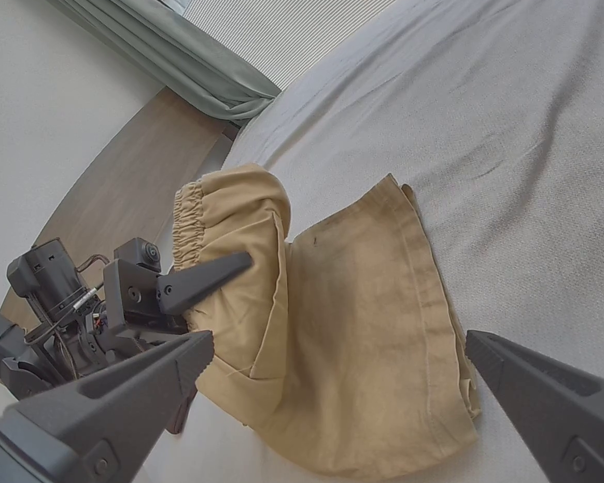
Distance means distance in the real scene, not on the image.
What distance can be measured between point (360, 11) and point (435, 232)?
1.165 metres

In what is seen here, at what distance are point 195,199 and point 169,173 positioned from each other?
3.504 ft

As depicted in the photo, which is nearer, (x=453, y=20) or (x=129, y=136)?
(x=453, y=20)

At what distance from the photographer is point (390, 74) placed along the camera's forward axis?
1.365 ft

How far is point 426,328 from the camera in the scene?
18.3 centimetres

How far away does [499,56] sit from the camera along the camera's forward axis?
0.735 ft

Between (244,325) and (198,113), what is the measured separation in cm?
139.3

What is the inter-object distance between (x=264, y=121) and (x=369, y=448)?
1.118 m

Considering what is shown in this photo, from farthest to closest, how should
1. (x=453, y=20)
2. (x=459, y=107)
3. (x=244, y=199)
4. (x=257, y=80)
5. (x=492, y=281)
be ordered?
(x=257, y=80) → (x=453, y=20) → (x=459, y=107) → (x=244, y=199) → (x=492, y=281)

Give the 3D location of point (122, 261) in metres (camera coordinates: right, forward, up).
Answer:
(-0.125, 0.174, -0.017)

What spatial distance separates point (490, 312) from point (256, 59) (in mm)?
1417

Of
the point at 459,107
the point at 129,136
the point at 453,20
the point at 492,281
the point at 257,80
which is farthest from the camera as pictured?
the point at 257,80

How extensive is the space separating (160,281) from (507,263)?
247mm

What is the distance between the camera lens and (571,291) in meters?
0.113

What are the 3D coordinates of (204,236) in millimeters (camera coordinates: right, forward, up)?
(-74, 201, 3)

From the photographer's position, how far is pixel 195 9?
0.959m

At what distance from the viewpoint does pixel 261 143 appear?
0.873 m

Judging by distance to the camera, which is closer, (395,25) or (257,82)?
(395,25)

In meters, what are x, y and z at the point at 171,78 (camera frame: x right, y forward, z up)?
(-0.669, 1.117, 0.767)

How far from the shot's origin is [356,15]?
2.903 ft

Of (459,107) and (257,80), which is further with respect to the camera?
(257,80)

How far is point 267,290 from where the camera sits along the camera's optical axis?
18.8 centimetres

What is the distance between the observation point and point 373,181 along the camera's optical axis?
0.315 m
